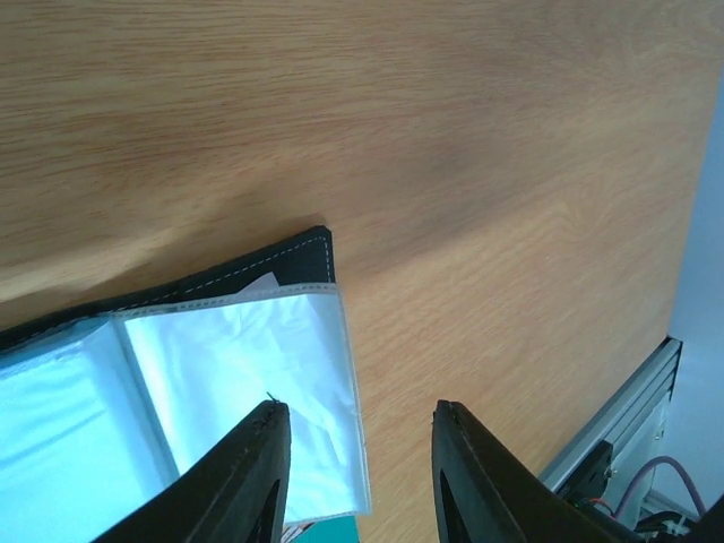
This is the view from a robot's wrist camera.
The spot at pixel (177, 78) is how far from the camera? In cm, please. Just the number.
12.0
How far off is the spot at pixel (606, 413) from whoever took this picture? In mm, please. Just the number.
449
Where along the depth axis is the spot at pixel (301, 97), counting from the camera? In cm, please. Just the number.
14.5
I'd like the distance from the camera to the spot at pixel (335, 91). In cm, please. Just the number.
15.2
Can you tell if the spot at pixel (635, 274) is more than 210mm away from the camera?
Yep.
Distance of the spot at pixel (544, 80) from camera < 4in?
Nope.
